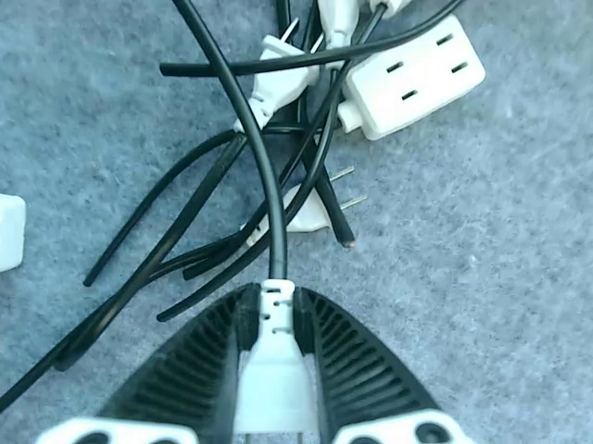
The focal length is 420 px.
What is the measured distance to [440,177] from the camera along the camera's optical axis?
18.0 centimetres

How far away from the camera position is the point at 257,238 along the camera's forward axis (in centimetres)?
16.7

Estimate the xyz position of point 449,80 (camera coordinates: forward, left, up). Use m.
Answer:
(0.158, -0.053, 0.054)

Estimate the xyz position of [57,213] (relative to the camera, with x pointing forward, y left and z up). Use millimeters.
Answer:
(171, 102, 4)

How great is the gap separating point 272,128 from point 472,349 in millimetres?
128

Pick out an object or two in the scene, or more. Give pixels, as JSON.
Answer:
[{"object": "white two-prong plug", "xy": [274, 364]}]

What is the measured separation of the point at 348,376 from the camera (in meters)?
0.09

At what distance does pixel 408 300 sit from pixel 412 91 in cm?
8.7

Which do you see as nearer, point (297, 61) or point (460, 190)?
point (297, 61)

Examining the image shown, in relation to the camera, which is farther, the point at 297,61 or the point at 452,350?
the point at 452,350

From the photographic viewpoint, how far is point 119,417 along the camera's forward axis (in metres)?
0.08

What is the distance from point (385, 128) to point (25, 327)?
0.17 meters

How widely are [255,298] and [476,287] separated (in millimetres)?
109

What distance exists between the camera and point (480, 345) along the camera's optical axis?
0.606 ft

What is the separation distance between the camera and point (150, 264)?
0.496 ft

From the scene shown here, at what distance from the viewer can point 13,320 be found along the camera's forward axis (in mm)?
171

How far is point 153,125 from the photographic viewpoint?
172mm
